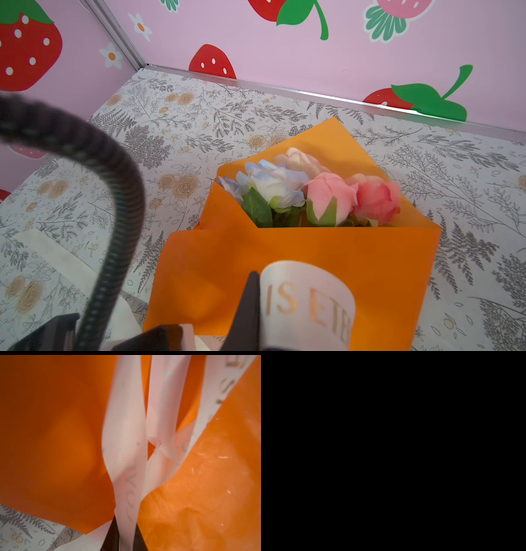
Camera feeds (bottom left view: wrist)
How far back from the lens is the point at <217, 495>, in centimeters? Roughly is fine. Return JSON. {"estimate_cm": 10}
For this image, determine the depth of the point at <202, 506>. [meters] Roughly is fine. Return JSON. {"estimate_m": 0.10}
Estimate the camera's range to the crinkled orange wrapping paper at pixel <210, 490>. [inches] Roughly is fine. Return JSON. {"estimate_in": 4}
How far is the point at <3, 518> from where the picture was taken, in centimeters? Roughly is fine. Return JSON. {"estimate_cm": 12}
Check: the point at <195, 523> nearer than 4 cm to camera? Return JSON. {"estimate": false}
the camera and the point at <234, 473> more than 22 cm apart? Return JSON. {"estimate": false}
